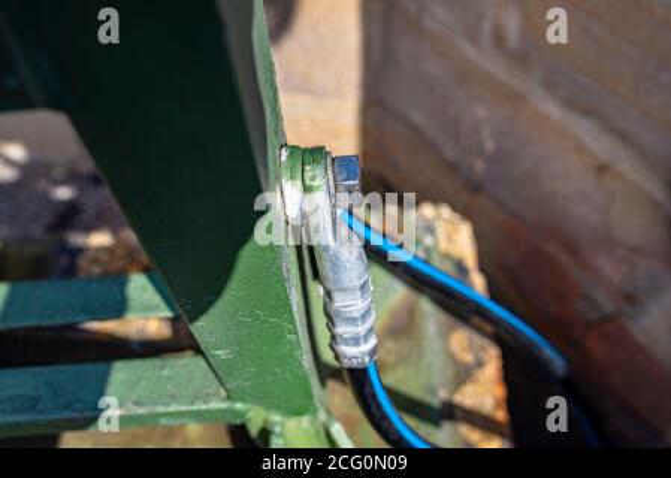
Prompt: Quick check: width of the galvanized conduit end fitting at pixel <334, 247>? Measure in inches. Tell me briefly.
Response: Looks like 0.7 in.

Prompt: Measure longest side of the metal nut at pixel <347, 181>. Measure in inches. Answer in a sentence.
Response: I'd say 0.7 in.

Prompt: How long is the galvanized conduit end fitting at pixel <334, 247> from one end to the other? Measure in inches. Answer in a sentence.
Response: I'd put the galvanized conduit end fitting at pixel <334, 247> at 3.3 in.

